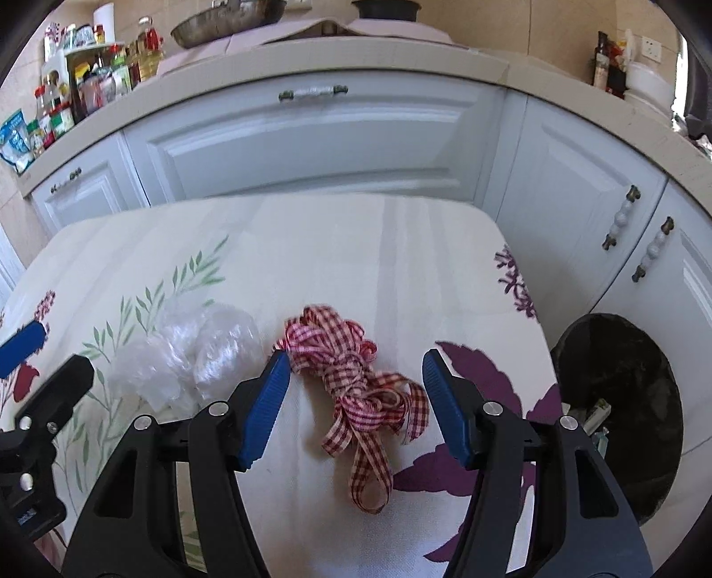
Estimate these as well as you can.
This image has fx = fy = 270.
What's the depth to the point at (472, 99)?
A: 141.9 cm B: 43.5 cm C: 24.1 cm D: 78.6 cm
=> B
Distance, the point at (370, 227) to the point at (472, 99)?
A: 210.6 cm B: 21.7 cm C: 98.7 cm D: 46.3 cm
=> D
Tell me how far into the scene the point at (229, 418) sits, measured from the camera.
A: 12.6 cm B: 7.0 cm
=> B
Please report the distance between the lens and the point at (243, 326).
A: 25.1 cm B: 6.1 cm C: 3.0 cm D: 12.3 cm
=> D
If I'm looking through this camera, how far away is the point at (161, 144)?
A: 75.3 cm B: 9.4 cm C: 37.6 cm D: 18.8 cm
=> C
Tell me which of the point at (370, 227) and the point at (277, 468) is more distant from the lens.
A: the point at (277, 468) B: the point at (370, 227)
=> B
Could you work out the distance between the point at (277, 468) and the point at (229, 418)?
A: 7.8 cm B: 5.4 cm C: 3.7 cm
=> B
